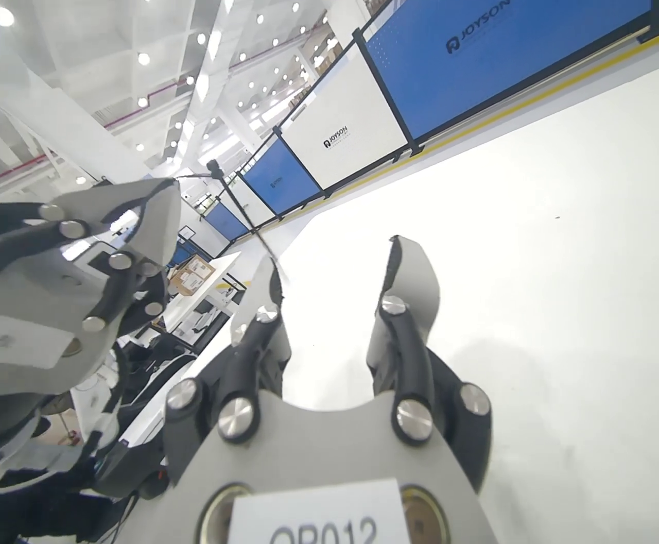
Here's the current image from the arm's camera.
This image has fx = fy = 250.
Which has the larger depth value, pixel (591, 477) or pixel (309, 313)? pixel (309, 313)
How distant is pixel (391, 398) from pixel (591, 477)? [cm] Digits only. 12.8
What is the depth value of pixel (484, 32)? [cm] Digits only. 150.8
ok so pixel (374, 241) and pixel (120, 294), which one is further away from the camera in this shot pixel (374, 241)
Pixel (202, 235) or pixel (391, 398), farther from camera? pixel (202, 235)
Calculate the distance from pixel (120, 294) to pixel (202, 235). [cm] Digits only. 518.8
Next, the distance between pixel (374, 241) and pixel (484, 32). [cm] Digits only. 206.8
